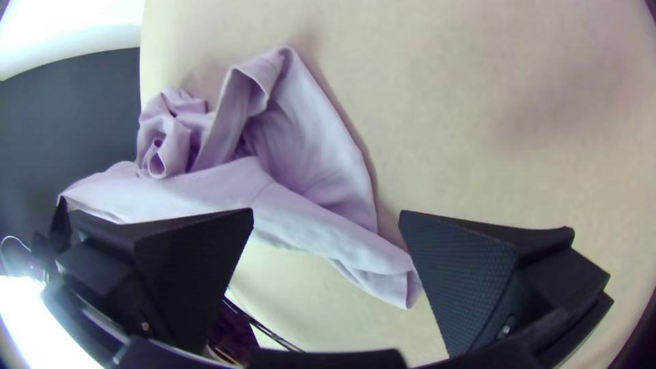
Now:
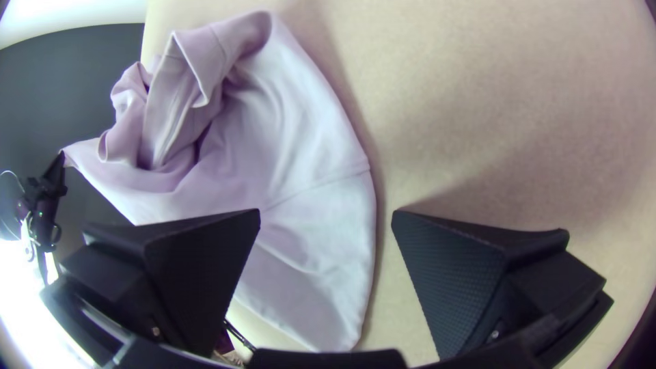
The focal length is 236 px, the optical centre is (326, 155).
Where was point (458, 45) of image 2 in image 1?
[412, 73]
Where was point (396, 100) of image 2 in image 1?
[376, 112]
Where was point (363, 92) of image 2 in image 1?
[354, 109]
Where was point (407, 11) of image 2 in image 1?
[378, 52]
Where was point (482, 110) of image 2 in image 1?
[430, 112]
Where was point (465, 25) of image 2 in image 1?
[416, 59]
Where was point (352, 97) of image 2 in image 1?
[347, 112]
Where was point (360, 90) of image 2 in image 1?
[352, 108]
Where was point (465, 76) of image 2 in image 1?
[418, 93]
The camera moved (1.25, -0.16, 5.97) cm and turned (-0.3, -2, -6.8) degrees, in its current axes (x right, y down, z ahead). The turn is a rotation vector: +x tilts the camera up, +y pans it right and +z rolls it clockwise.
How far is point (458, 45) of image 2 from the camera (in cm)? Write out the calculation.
In image 1: (412, 73)
Lens distortion: too large to triangulate
Depth ~ 7.9 cm
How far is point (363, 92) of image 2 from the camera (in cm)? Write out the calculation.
In image 1: (354, 109)
Lens distortion: small
Corrected for the turn = (354, 109) rotated by (0.3, 2, 6.8) degrees = (368, 112)
Parallax in y = 112 - 92 = 20 px
Pixels from centre = 112 - 155 = -43 px
Depth = (focal length * move down - pixels from centre * move ahead) / parallax = (236 * (-0.16) - (-43) * 5.97) / 20 = (-37.76 - (-256.71)) / 20 = 218.95 / 20 = 10.9 cm
